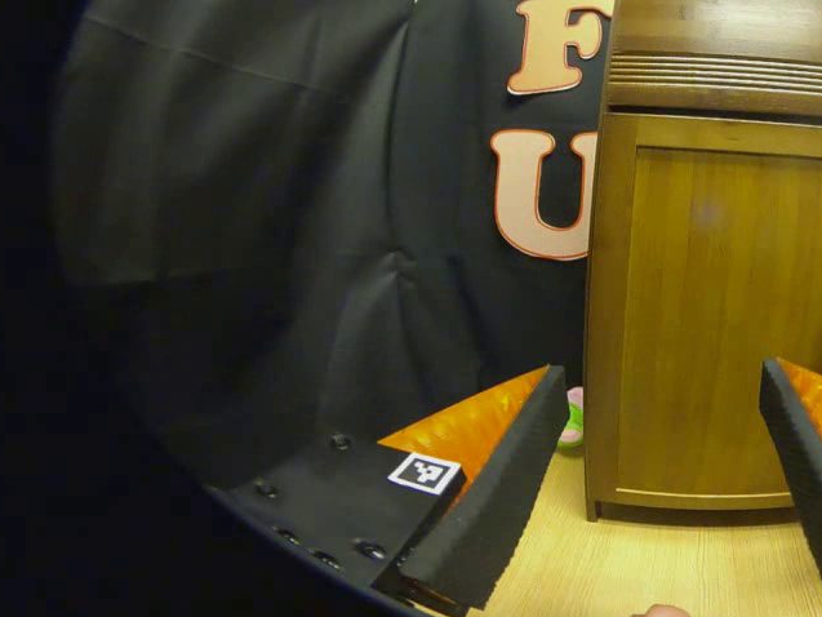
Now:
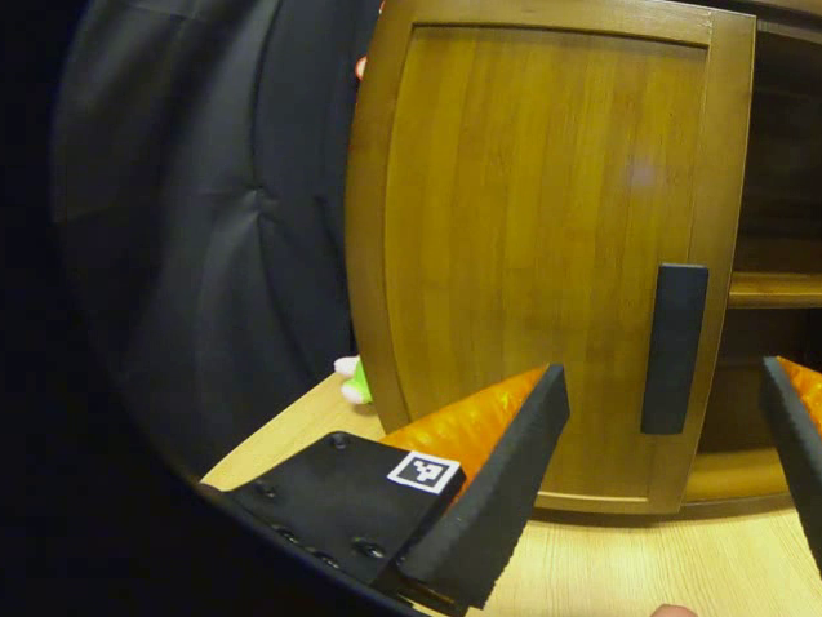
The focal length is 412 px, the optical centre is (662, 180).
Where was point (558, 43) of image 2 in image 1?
[757, 164]
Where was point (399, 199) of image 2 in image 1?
[637, 284]
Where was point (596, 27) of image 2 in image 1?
[782, 151]
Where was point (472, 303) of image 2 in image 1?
[694, 356]
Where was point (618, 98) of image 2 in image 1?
[803, 204]
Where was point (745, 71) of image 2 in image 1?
out of view
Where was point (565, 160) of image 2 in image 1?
[769, 251]
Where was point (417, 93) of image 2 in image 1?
[648, 203]
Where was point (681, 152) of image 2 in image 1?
out of view
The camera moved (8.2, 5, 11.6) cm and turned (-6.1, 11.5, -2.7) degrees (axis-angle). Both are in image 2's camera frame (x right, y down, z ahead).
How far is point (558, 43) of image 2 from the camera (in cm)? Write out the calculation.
Match in image 1: (757, 164)
Lens distortion: too large to triangulate
Estimated depth ~ 25.6 cm
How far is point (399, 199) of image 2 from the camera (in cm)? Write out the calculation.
Match in image 1: (637, 284)
Lens distortion: too large to triangulate
Estimated depth ~ 24.5 cm
